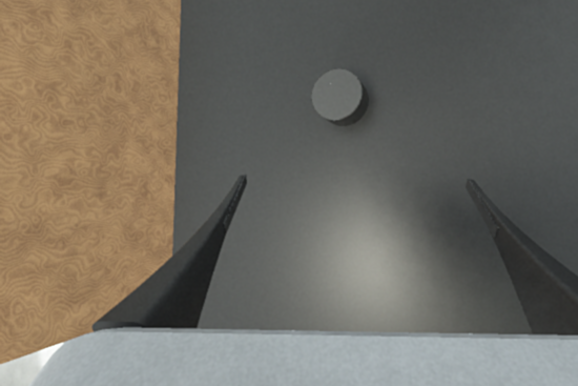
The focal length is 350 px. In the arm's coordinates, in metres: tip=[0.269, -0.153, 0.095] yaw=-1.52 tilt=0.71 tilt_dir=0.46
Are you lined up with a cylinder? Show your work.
Cylinder: at (339, 97)
Where the gripper would land if lowered vertically: (399, 191)
Error right in the image ≈ -0.042 m
Error up in the image ≈ 0.072 m
Image right, in the arm's axes = (cos(yaw), sin(yaw)) = (cos(-1.52), sin(-1.52)) = (0.051, -0.999)
Image up, in the arm's axes = (-sin(yaw), cos(yaw)) = (0.999, 0.051)
Move = error right · image right + error up · image up = -0.042 · (0.051, -0.999) + 0.072 · (0.999, 0.051) = (0.070, 0.046) m
Target = tip + move = (0.269, -0.153) + (0.070, 0.046) = (0.339, -0.107) m
Length of the move = √(0.070² + 0.046²) = 0.084 m
Lined up (within 0.02 m)? 0.084 ≥ 0.02, so no
